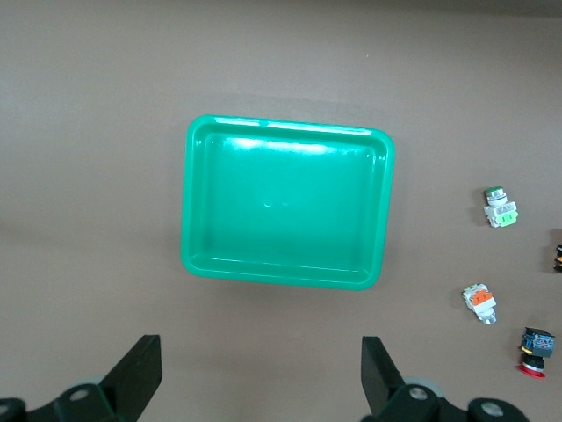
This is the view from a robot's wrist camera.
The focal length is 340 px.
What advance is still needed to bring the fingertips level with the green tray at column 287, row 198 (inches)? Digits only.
16.4
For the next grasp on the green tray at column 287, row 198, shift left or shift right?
right
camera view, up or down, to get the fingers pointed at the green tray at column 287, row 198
up
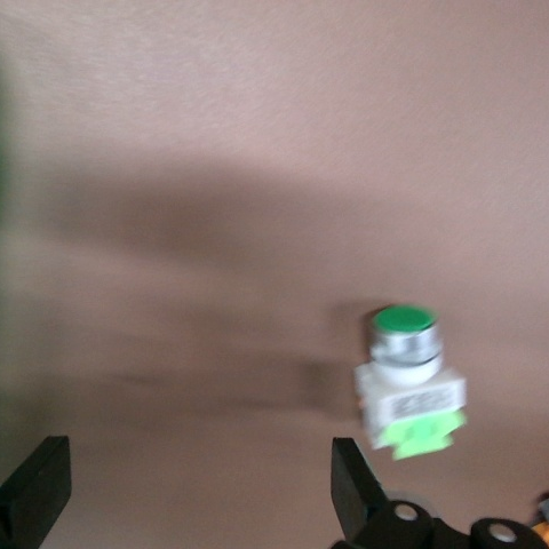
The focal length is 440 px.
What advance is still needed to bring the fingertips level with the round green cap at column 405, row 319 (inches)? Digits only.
1.2
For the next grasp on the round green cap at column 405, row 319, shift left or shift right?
right
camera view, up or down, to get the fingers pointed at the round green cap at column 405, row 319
up
